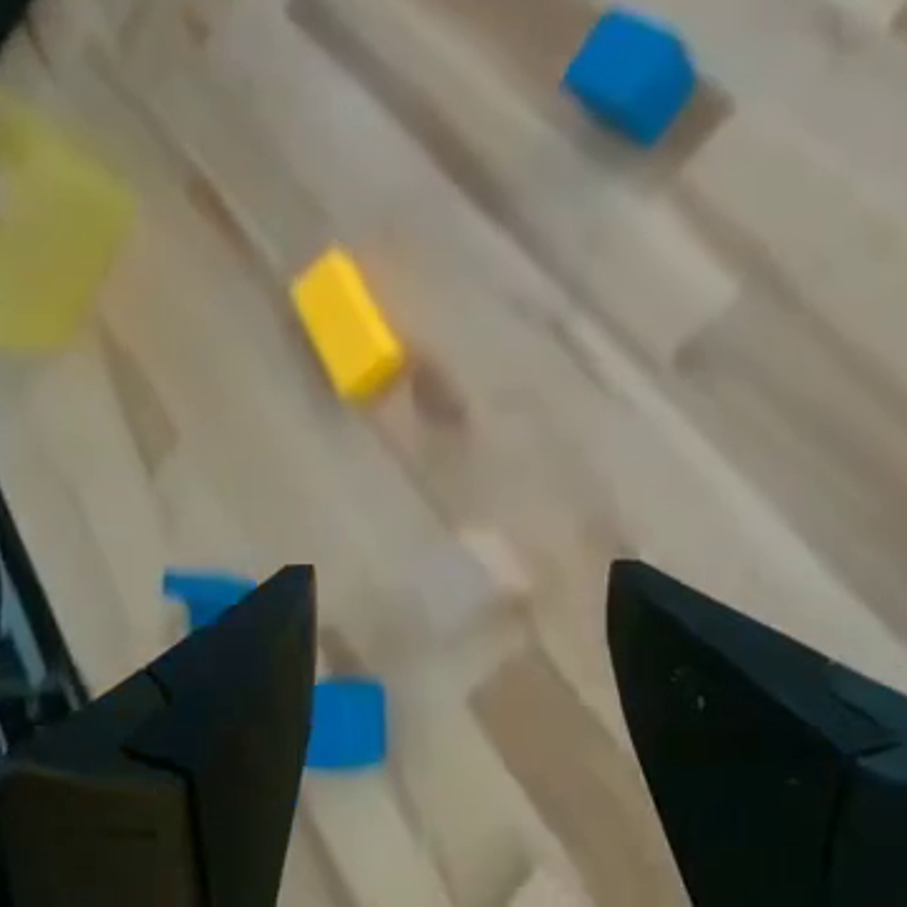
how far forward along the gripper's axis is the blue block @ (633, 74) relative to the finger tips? 211 millimetres.
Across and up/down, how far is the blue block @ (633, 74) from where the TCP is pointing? Right: 71 millimetres; up: 80 millimetres.
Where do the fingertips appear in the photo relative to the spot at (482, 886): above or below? Above.
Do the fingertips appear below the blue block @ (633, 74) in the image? Yes.
